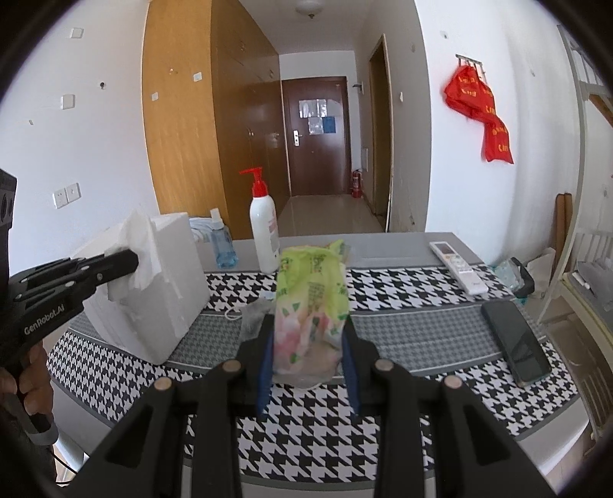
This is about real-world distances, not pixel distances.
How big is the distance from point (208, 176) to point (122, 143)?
67.5cm

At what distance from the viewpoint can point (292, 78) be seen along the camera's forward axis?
2.922 metres

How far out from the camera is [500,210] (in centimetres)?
118.2

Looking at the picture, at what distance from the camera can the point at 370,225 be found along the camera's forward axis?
259.9cm

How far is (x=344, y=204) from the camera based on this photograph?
333.2 cm

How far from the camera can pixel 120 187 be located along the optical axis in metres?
1.070

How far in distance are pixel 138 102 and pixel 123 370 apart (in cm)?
175.9

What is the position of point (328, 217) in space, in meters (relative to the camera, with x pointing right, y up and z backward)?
(0.269, 0.541, -2.895)

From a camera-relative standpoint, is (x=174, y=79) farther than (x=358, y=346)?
Yes

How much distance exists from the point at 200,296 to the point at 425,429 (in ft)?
1.230

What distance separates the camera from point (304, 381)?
0.351 ft

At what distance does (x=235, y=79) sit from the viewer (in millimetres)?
1367

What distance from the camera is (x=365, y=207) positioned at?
3142mm

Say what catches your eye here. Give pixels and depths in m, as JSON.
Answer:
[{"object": "houndstooth table", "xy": [402, 314], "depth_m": 0.328}]

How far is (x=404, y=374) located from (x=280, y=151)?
3.519 metres

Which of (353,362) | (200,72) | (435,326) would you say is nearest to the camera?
(353,362)

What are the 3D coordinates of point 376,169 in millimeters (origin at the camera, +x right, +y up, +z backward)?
(829, 1093, -2571)

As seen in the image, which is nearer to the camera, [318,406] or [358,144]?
[318,406]
